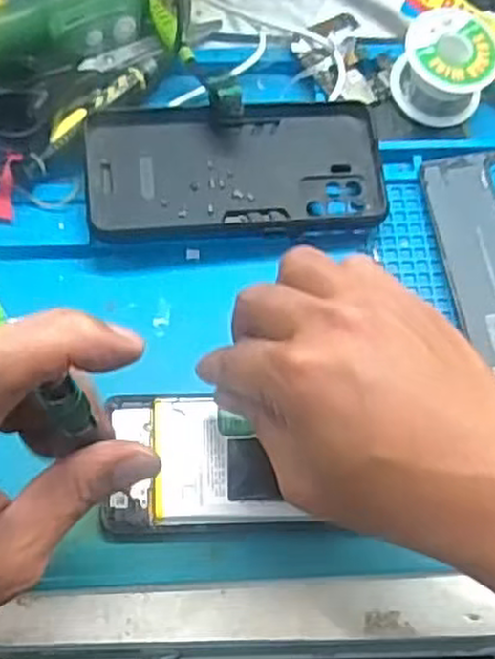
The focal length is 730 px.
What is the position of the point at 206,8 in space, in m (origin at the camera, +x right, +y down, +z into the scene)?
(-0.027, -0.195, 0.514)

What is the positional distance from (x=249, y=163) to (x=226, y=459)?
0.563ft

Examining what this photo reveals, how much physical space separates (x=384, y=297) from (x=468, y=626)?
16.8 centimetres

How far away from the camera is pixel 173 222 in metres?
0.415

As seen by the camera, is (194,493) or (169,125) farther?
(169,125)

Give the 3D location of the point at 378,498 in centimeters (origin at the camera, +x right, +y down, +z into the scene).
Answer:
(4.7, 6.1, 25.5)

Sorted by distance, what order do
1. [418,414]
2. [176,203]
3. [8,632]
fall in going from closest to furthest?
1. [418,414]
2. [8,632]
3. [176,203]

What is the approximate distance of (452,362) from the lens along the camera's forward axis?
0.271 metres

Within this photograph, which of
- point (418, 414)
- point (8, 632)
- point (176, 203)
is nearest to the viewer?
point (418, 414)

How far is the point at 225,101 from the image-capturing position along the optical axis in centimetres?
41.8

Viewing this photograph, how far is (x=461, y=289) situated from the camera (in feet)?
1.364

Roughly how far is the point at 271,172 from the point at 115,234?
0.094 metres

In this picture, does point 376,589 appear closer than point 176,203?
Yes

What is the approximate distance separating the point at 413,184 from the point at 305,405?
23.5 cm

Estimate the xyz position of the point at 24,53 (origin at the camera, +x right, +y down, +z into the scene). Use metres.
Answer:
(-0.127, -0.149, 0.450)

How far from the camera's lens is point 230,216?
0.421 metres

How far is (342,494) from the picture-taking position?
26.6 cm

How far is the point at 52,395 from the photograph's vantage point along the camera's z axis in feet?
0.802

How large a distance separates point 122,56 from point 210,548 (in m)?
0.293

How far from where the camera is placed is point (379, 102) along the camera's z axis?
0.465 metres

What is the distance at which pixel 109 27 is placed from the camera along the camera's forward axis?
18.39 inches

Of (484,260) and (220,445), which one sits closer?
(220,445)

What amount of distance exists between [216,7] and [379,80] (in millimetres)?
119
